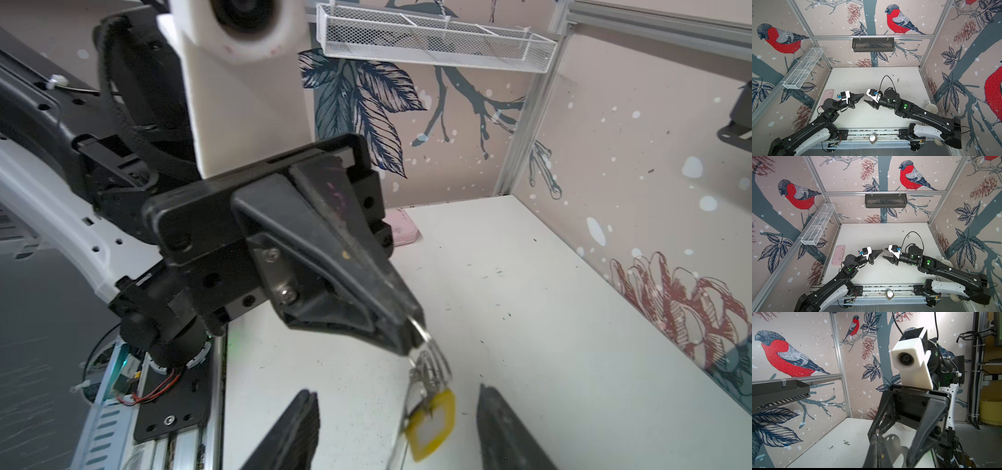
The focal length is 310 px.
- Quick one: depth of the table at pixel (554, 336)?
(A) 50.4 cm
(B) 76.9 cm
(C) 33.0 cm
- (A)
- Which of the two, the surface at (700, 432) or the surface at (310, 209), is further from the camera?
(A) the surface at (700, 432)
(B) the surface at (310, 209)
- (A)
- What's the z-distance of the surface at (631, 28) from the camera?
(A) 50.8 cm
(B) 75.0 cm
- (A)
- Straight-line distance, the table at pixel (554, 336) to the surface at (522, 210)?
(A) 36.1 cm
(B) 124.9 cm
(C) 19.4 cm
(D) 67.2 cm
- (A)
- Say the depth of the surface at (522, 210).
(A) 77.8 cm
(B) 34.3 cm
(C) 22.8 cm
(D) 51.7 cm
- (A)
